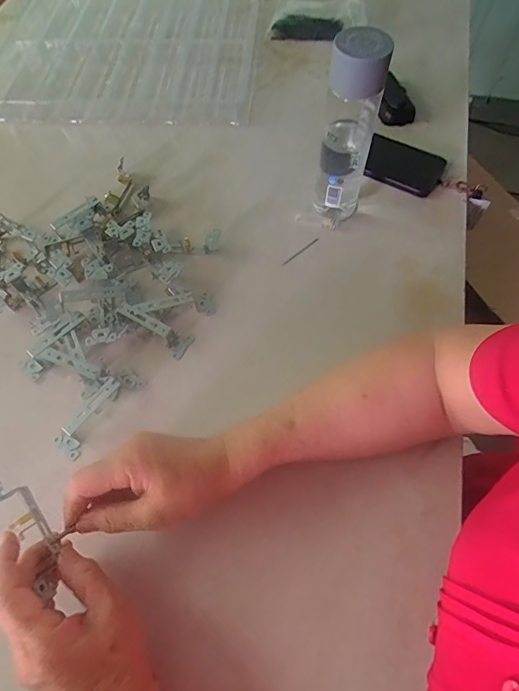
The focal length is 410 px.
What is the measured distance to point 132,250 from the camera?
0.528 metres

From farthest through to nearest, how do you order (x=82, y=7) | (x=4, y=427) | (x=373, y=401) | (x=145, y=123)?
(x=82, y=7), (x=145, y=123), (x=4, y=427), (x=373, y=401)

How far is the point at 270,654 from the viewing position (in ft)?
1.123

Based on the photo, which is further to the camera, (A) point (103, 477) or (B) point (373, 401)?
(B) point (373, 401)

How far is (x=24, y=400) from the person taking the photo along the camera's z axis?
0.451m

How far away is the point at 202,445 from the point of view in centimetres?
35.2

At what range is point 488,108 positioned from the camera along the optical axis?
2221 millimetres

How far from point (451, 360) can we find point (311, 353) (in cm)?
15.3

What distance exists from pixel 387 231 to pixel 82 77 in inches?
22.41

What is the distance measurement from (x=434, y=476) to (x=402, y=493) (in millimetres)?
36

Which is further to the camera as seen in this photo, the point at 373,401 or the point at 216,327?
the point at 216,327

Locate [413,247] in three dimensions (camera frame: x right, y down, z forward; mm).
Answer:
(191, -123, 515)

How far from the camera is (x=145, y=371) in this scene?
0.458m

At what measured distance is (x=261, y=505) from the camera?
382 millimetres

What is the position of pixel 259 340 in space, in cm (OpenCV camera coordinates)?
(0.0, -0.6, 47.2)

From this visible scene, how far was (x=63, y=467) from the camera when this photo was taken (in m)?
0.413

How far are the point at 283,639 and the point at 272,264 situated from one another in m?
0.389

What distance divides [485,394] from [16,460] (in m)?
0.440

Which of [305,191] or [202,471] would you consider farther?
[305,191]

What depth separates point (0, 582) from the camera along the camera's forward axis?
0.284 m

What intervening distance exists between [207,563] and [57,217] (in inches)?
17.93

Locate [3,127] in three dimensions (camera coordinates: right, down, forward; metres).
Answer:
(-0.404, -0.344, 0.654)

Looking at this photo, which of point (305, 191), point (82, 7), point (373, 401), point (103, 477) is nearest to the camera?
point (103, 477)
